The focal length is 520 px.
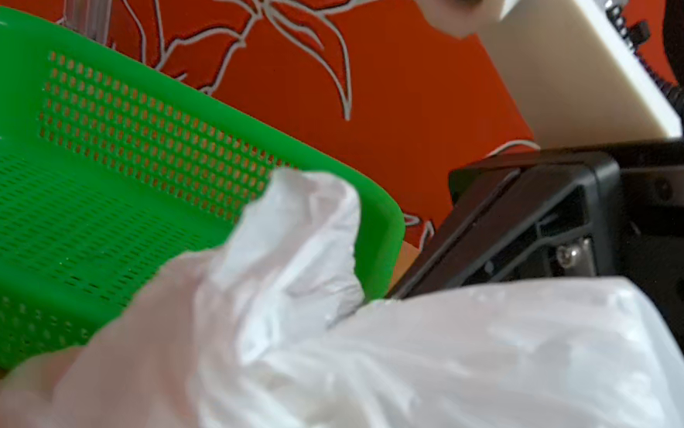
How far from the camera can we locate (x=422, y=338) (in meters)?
0.076

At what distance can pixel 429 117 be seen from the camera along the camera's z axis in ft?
2.101

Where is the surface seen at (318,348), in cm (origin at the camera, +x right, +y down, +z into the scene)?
(-0.3, 1.9, 7.8)

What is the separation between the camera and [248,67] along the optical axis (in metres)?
0.725

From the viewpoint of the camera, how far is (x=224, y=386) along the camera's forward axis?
2.90 inches

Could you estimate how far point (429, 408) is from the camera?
2.69 inches

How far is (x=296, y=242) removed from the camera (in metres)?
0.091

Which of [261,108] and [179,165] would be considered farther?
[261,108]

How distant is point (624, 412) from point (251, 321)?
0.178 feet

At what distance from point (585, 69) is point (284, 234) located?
98 millimetres

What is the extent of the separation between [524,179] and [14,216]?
0.407 m

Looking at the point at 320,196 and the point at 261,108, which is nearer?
the point at 320,196

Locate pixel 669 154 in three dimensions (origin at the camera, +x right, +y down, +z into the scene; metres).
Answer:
(0.089, -0.016, 0.129)

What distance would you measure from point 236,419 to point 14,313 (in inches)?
10.12

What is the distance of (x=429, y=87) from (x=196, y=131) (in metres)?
0.279

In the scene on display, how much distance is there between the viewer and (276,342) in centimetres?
7.9

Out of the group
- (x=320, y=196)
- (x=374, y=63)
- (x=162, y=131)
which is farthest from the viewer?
(x=374, y=63)

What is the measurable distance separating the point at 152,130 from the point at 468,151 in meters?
0.340

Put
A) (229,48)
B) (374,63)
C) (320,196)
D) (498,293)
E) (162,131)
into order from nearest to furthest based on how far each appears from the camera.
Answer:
(498,293) → (320,196) → (162,131) → (374,63) → (229,48)

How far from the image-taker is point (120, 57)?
0.486 meters

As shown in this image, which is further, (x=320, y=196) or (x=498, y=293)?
(x=320, y=196)

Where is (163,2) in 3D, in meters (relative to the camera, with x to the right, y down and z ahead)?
(-0.210, -0.243, 0.747)

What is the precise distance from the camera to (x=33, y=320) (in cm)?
28.5
